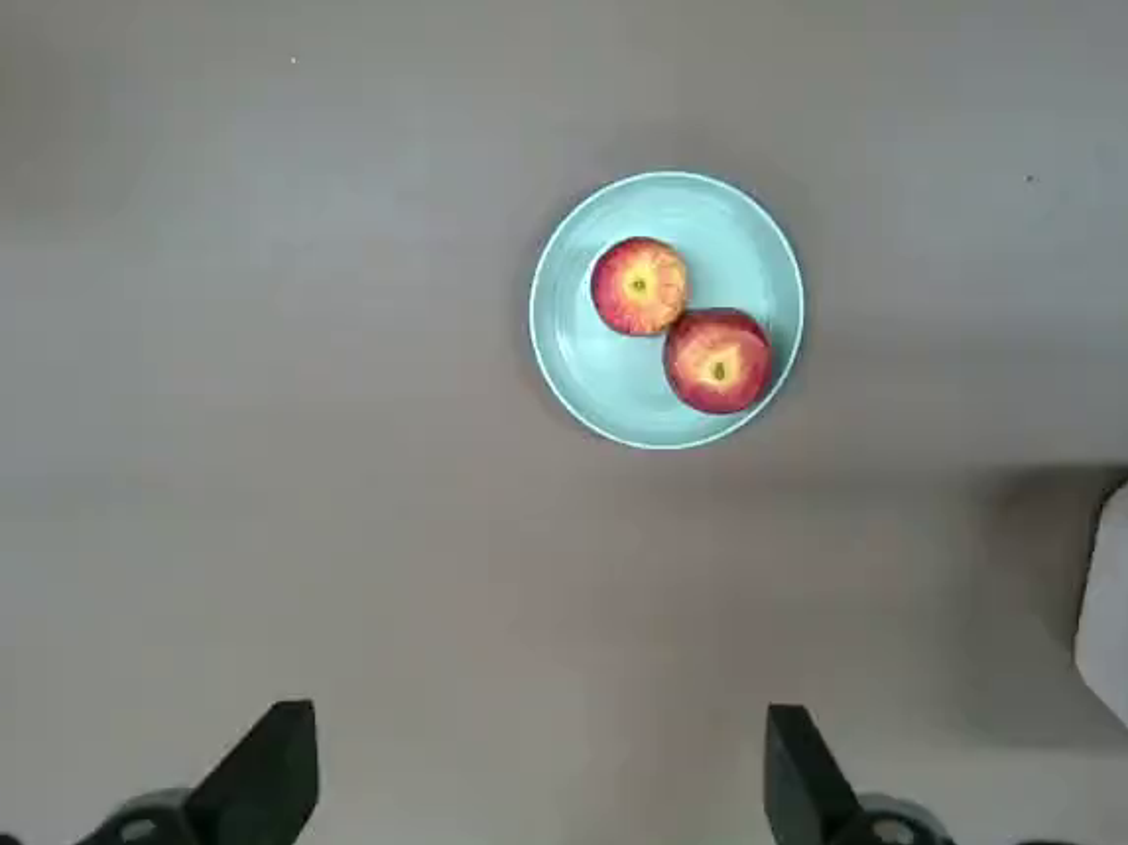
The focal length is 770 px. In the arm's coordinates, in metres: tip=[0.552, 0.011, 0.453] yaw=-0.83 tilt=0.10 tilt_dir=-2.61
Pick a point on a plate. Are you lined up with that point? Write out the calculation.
Plate: pixel (577, 389)
Where the gripper would land: (596, 404)
Gap right in the image ≈ -0.015 m
Gap up in the image ≈ 0.012 m
Image right, in the arm's axes = (cos(yaw), sin(yaw)) = (cos(-0.83), sin(-0.83)) = (0.675, -0.738)
Image up, in the arm's axes = (-sin(yaw), cos(yaw)) = (0.738, 0.675)
Move = gap right × image right + gap up × image up = -0.015 × (0.675, -0.738) + 0.012 × (0.738, 0.675) = (-0.001, 0.019) m
New position = tip + move = (0.552, 0.011) + (-0.001, 0.019) = (0.551, 0.030) m
Length of the move = √((-0.001)² + 0.019²) = 0.019 m
Lined up (within 0.02 m)? 0.019 < 0.02, so yes
